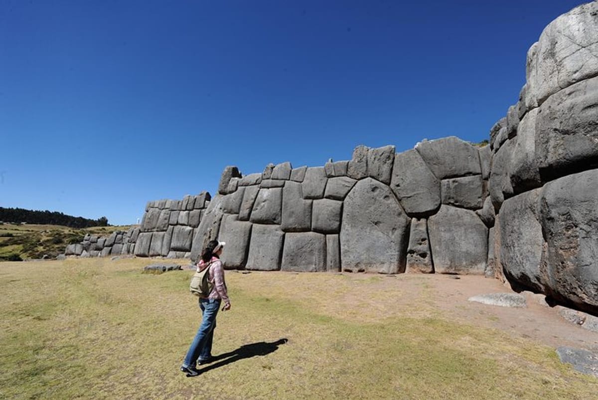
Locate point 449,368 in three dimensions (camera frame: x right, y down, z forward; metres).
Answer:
(1.54, 1.73, 2.94)

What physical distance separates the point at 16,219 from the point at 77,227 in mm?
9383

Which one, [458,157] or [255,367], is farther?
[458,157]

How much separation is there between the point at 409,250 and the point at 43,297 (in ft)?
30.7

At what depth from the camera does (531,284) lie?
5.06 meters

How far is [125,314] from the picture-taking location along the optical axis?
5188 mm

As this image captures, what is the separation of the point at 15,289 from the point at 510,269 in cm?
1178

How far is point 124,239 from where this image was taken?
1988 cm

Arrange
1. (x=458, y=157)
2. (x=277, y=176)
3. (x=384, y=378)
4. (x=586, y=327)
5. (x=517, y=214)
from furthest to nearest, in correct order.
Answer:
1. (x=277, y=176)
2. (x=458, y=157)
3. (x=517, y=214)
4. (x=586, y=327)
5. (x=384, y=378)

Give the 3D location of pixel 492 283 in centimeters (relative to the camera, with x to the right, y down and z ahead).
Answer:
(438, 189, 649)

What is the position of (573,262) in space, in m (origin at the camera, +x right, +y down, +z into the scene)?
(3.86, 0.88, 4.02)

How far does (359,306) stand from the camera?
213 inches

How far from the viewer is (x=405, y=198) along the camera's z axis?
8586mm

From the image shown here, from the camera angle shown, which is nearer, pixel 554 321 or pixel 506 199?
pixel 554 321

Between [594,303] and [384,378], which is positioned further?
[594,303]

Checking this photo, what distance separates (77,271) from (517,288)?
567 inches

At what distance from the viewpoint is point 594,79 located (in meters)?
4.21

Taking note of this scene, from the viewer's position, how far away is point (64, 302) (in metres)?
6.13

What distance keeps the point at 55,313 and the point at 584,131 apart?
30.2 feet

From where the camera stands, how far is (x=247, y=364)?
3.20 metres

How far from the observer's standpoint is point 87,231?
3562cm

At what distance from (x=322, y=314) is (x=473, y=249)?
500 centimetres

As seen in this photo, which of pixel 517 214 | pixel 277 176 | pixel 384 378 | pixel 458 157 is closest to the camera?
pixel 384 378
